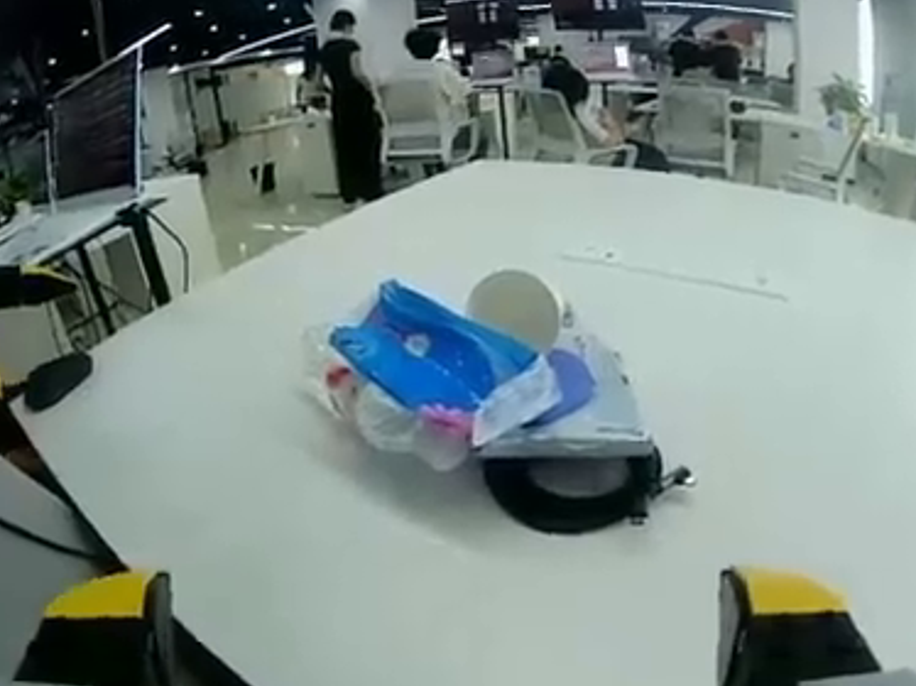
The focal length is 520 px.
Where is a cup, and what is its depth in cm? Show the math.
Pixel: (515, 302)
Opposite edges: (479, 284), (561, 323)
Apparent span = sqrt((561 - 479)^2 + (323 - 284)^2) = 91 px
Physical span ≈ 6.6 cm
Depth = focal length * physical span / apparent span = 520 * 6.6 / 91 = 37.7 cm
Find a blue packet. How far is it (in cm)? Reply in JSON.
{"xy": [420, 356], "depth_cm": 32.6}
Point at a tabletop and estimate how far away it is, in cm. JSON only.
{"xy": [824, 442], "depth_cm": 30.1}
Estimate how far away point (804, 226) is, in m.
0.70
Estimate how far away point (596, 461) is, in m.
0.30
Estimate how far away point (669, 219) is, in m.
0.75
